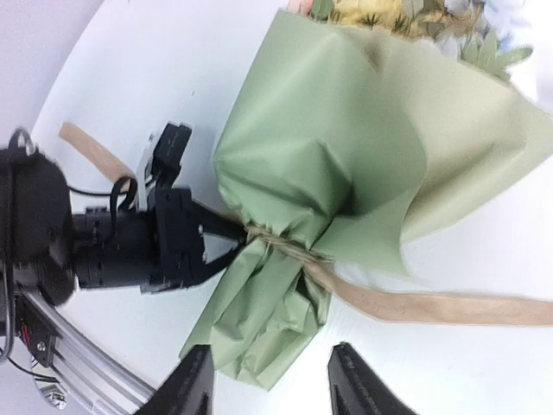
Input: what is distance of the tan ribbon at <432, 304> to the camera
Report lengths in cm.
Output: The depth is 22.4cm.
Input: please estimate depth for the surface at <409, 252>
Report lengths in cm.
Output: Maybe 23.8cm.
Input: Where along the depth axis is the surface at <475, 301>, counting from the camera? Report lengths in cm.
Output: It's roughly 21.4cm from the lens.
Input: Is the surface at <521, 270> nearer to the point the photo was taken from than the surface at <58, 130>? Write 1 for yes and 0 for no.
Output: 1
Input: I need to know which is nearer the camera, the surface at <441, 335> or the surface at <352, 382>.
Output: The nearer one is the surface at <352, 382>.
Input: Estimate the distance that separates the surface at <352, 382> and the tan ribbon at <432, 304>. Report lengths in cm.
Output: 19.7cm
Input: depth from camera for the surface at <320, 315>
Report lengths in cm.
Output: Roughly 23.1cm from the viewpoint.
